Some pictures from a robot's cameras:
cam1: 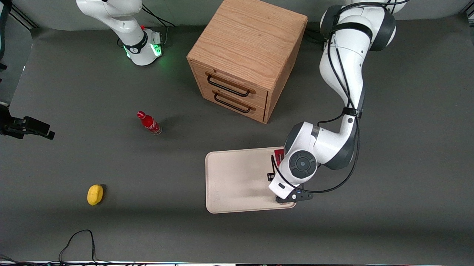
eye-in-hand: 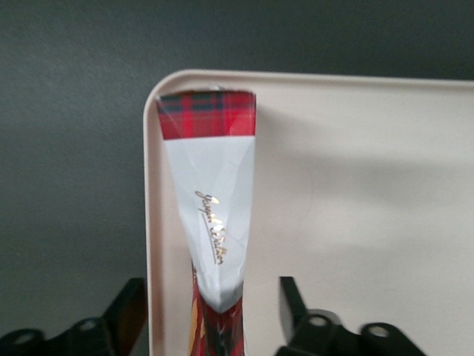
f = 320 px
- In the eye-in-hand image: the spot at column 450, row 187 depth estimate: 23.9 cm
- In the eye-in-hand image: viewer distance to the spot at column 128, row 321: 12.8 cm
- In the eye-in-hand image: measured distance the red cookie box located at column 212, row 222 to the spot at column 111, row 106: 14.1 cm
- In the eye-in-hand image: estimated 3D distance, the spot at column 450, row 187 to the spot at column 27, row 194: 32.1 cm
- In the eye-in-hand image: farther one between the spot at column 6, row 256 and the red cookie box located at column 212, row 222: the spot at column 6, row 256
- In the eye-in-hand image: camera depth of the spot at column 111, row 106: 22.7 cm
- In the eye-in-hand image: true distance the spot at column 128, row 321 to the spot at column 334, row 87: 19.4 cm
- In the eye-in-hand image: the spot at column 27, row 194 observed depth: 23.8 cm
